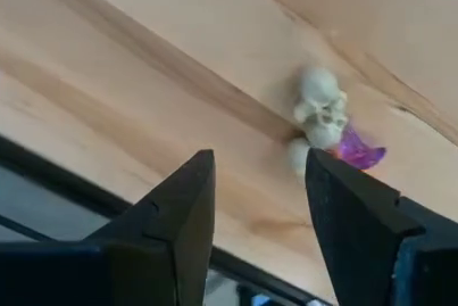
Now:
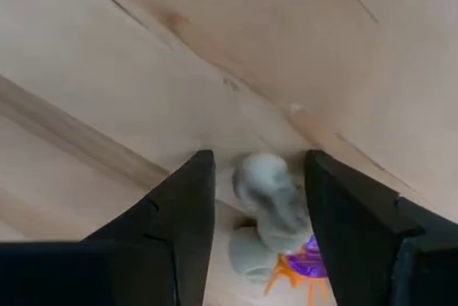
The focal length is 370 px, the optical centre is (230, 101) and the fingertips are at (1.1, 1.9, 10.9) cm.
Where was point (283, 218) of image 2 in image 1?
[326, 122]
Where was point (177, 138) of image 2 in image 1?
[249, 60]
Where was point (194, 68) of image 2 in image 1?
[264, 5]
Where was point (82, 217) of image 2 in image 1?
[183, 140]
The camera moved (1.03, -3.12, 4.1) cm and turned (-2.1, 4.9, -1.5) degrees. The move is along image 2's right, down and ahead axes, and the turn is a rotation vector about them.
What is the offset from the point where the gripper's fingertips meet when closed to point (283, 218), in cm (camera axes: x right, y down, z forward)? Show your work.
Match in image 1: (326, 122)
Lens distortion: small
With the camera's turn undone = (326, 122) rotated by (2.1, -4.9, 1.5) degrees = (292, 110)
Disparity in y = 110 - 218 = -108 px
Pixels from centre = 110 - 101 = 9 px
Depth = (focal length · move down - pixels from centre · move ahead) / disparity = (370 · (-3.12) - 9 · 4.1) / (-108) = (-1154.4 - 36.9) / (-108) = -1191.3 / (-108) = 11.0 cm
Right of the camera = (x - centre x) · depth / focal length = (283 - 230) · 11.0 / 370 = 1.6 cm
Down from the camera = (y - centre y) · depth / focal length = (218 - 101) · 11.0 / 370 = 3.5 cm
From the fingertips = (right, down, depth) - fingertips = (1.6, 3.5, 11.0) - (1.1, 1.9, 10.9) = (0.5, 1.6, 0.1) cm
Would closing now pinch that exact spot? maybe
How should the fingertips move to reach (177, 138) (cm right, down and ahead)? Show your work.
Match in image 1: (249, 60)
Lens distortion: small
With the camera's turn undone = (249, 60) rotated by (2.1, -4.9, 1.5) degrees = (219, 46)
Disparity in y = 46 - 138 = -92 px
Pixels from centre = 46 - 101 = -55 px
Depth = (focal length · move down - pixels from centre · move ahead) / disparity = (370 · (-3.12) - (-55) · 4.1) / (-92) = (-1154.4 - (-225.5)) / (-92) = -928.9 / (-92) = 10.1 cm
Right of the camera = (x - centre x) · depth / focal length = (177 - 230) · 10.1 / 370 = -1.4 cm
Down from the camera = (y - centre y) · depth / focal length = (138 - 101) · 10.1 / 370 = 1.0 cm
From the fingertips = (right, down, depth) - fingertips = (-1.4, 1.0, 10.1) - (1.1, 1.9, 10.9) = (-2.5, -0.9, -0.8) cm
Would closing now pinch that exact spot? maybe
